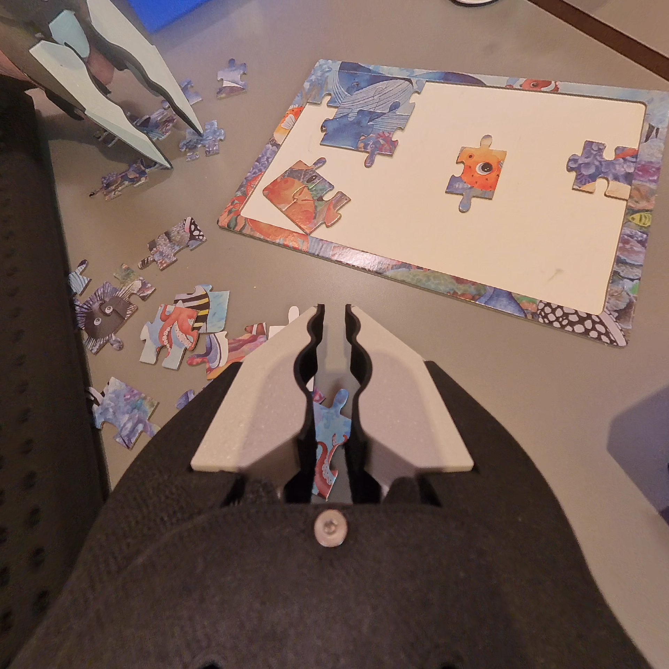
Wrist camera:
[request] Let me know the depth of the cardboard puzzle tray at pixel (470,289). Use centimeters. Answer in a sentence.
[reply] The distance from the camera to the cardboard puzzle tray at pixel (470,289) is 19.0cm.
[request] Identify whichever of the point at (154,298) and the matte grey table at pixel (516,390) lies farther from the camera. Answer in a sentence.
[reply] For the point at (154,298) versus the matte grey table at pixel (516,390), the deeper object is the point at (154,298).
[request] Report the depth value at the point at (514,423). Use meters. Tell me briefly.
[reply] The camera is separated from the point at (514,423) by 0.161m.
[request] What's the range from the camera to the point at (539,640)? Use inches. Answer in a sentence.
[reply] The z-distance from the camera to the point at (539,640) is 1.5in.
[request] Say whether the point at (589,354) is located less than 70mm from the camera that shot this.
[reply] No.
